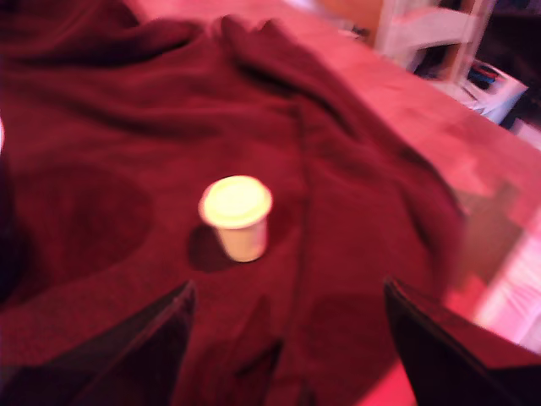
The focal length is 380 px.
Give an estimate of the distance between the point at 409,304 and the point at 434,314. (Unit: cm) Digits only. 0.8
Locate the red-blanketed tabletop and estimate the distance from the camera (cm). 355,212, 25.7 cm
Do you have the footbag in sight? Nope
